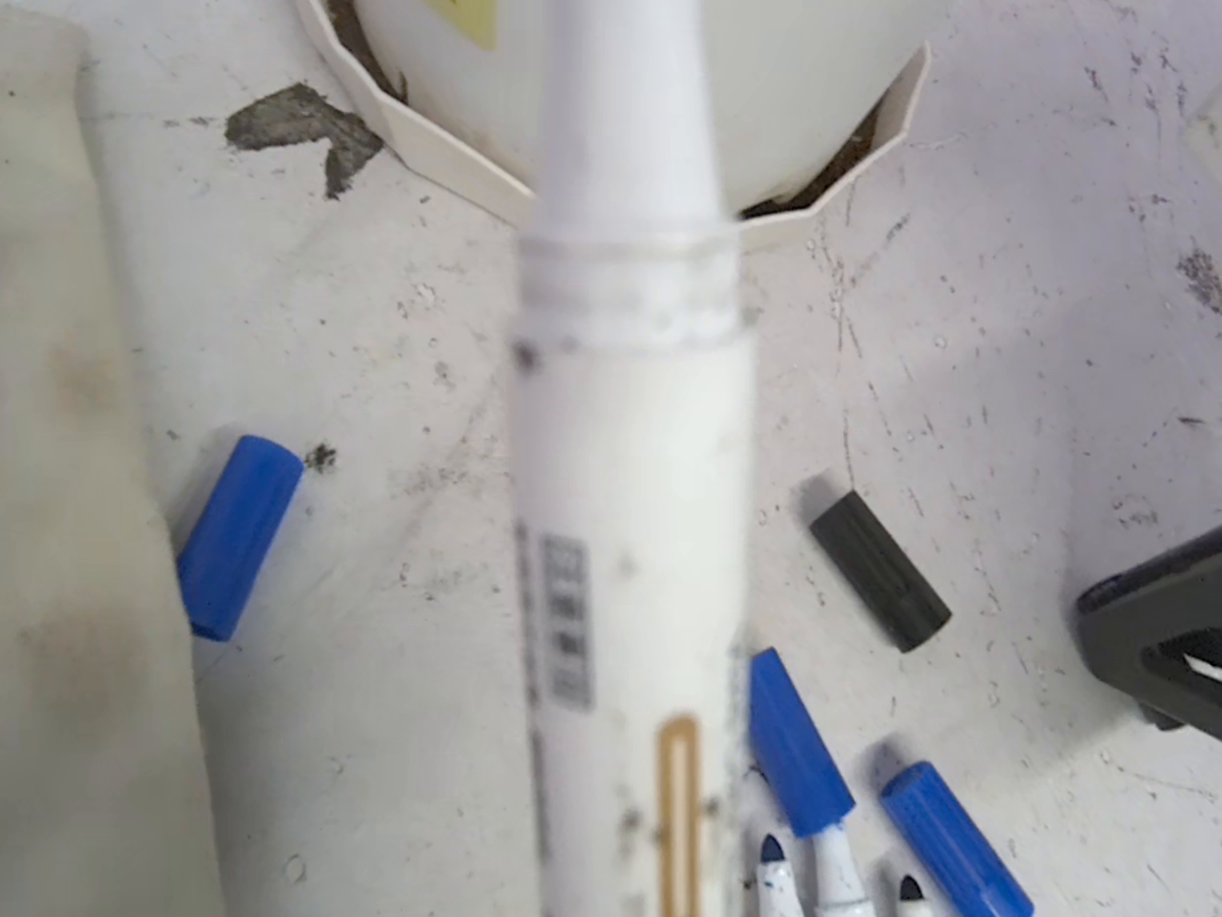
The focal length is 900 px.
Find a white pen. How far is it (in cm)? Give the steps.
Position in the image: (599, 572)
Opposite edges: (517, 535), (748, 535)
Span in the image = 748 - 517 = 231 px
True span ≈ 1.2 cm
Distance from the camera = focal length × true span / span in the image = 900 × 1.2 / 231 = 4.7 cm
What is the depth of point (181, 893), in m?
0.141
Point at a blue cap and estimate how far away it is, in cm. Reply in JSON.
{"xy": [918, 800], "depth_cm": 18.5}
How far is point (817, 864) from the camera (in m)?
0.178
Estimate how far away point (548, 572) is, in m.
0.046
